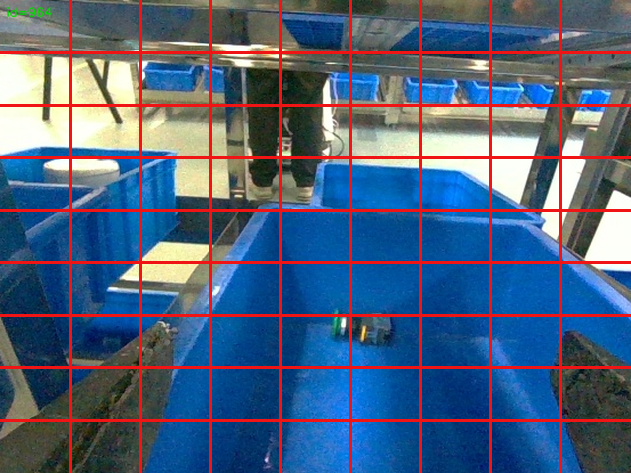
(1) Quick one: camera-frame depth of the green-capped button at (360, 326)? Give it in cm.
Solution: around 60.8 cm
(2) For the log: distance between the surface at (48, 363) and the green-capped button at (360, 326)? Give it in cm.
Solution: around 38.8 cm
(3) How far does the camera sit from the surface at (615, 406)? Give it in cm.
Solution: around 7.9 cm
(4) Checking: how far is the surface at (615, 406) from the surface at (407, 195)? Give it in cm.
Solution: around 96.7 cm
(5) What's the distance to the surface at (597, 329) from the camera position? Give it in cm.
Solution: around 40.0 cm
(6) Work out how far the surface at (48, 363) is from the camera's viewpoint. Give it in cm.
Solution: around 30.5 cm
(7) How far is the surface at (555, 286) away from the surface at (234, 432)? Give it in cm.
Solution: around 35.7 cm
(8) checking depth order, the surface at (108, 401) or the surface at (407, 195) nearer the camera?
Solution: the surface at (108, 401)
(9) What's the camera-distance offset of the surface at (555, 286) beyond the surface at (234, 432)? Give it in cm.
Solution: around 6.4 cm
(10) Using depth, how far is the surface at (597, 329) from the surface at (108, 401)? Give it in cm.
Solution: around 43.5 cm
